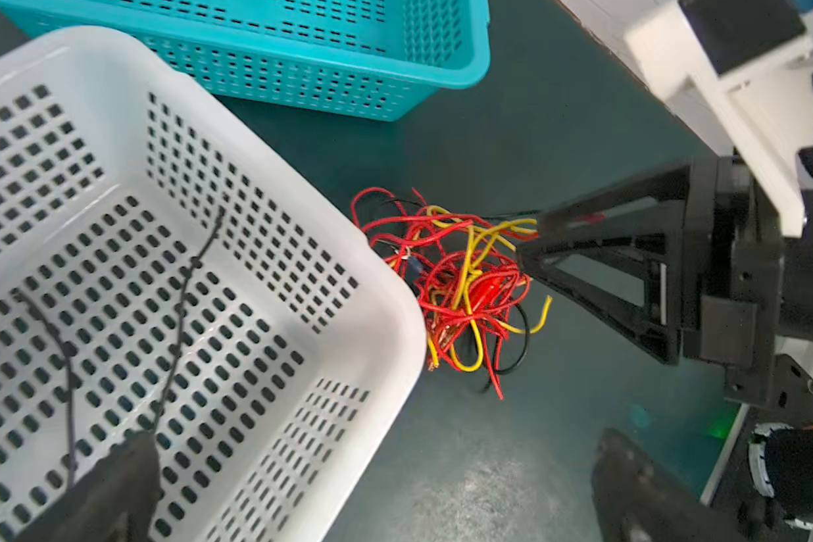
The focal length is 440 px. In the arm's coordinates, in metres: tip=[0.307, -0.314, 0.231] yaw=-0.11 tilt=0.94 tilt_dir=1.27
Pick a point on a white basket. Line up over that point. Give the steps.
White basket: at (53, 178)
Spot straight below the gripper: (298, 446)
Error right in the picture ≈ -0.162 m
Error up in the picture ≈ 0.144 m
Picture right, in the arm's axes = (cos(yaw), sin(yaw)) = (cos(-0.11), sin(-0.11)) = (0.994, -0.110)
Picture up, in the arm's axes = (-sin(yaw), cos(yaw)) = (0.110, 0.994)
Move = error right × picture right + error up × picture up = -0.162 × (0.994, -0.110) + 0.144 × (0.110, 0.994) = (-0.145, 0.161) m
Target = tip + move = (0.307, -0.314) + (-0.145, 0.161) = (0.162, -0.153) m
Distance to move = √((-0.145)² + 0.161²) = 0.217 m
Lined up already (within 0.02 m)? 0.217 ≥ 0.02, so no
